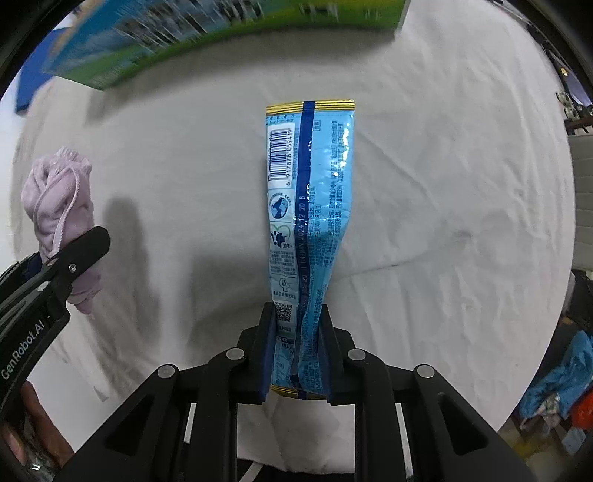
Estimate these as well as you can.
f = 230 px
Tell me the distance between the spot at pixel (191, 158) and the light blue foil pouch at (310, 208). I need it in meters. Reply in plain English.
Measured in 3D, the distance from the spot at pixel (191, 158) to the light blue foil pouch at (310, 208) is 0.132 meters.
Depth of the light blue foil pouch at (310, 208) from the viewer, in meters? Reply in plain English.
The light blue foil pouch at (310, 208) lies at roughly 0.090 meters from the camera.
In this picture, how far from the camera is the spot at pixel (242, 118), in meters? Reply in plain English.
The distance between the lens and the spot at pixel (242, 118) is 0.154 meters.
Give me the depth of the spot at pixel (311, 111). I need it in meters. Reply in plain English.
The z-distance from the camera to the spot at pixel (311, 111) is 0.082 meters.
Compute the norm of the vector from the spot at pixel (242, 118) to the spot at pixel (160, 426). I need it in meters. Reply in plain English.
In the real scene, the spot at pixel (242, 118) and the spot at pixel (160, 426) are separated by 0.191 meters, point to point.
Q: distance between the spot at pixel (188, 300) and the spot at pixel (429, 176), in meters? Reply in plain English.
The distance separating the spot at pixel (188, 300) and the spot at pixel (429, 176) is roughly 0.209 meters.
